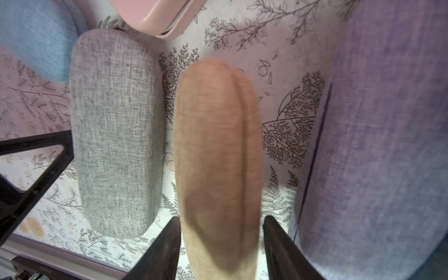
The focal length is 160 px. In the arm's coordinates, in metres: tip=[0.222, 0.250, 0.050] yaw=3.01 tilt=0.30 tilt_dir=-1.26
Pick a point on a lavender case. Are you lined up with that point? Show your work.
Lavender case: pixel (375, 145)
Where the gripper would land: (222, 228)
Gap right in the picture ≈ 0.071 m
Gap up in the picture ≈ 0.052 m
Picture right, in the arm's axes = (cos(yaw), sin(yaw)) = (cos(3.01), sin(3.01)) = (-0.991, 0.131)
Picture up, in the arm's axes = (-sin(yaw), cos(yaw)) = (-0.131, -0.991)
Move = gap right × picture right + gap up × picture up = 0.071 × (-0.991, 0.131) + 0.052 × (-0.131, -0.991) = (-0.077, -0.042) m
Goal = tip + move = (0.222, 0.250) + (-0.077, -0.042) = (0.145, 0.208) m
Distance to move = √((-0.077)² + (-0.042)²) = 0.088 m
Lined up (within 0.02 m)? 0.088 ≥ 0.02, so no
